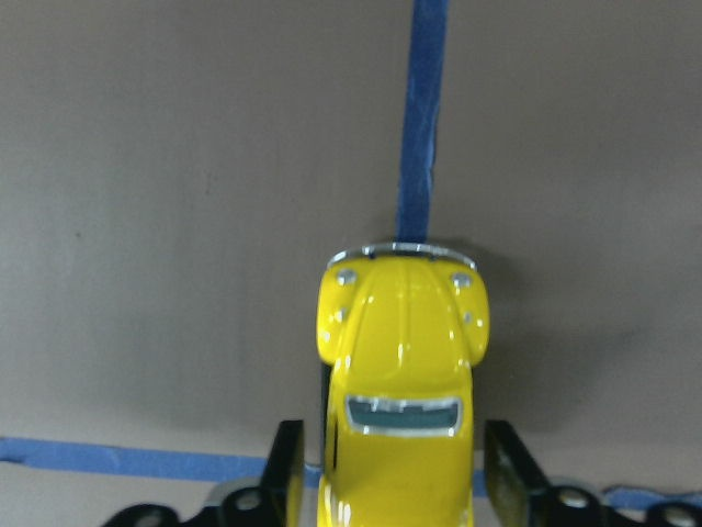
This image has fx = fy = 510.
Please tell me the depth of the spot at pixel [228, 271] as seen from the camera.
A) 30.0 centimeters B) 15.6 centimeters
B
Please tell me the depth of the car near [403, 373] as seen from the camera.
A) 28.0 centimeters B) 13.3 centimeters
B
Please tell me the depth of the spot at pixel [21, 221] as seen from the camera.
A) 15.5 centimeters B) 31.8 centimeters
A
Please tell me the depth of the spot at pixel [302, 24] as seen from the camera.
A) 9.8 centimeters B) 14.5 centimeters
B
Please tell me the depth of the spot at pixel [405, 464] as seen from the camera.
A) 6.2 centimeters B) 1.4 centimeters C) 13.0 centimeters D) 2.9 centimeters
C
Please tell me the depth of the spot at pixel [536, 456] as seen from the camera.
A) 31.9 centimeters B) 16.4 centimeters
B
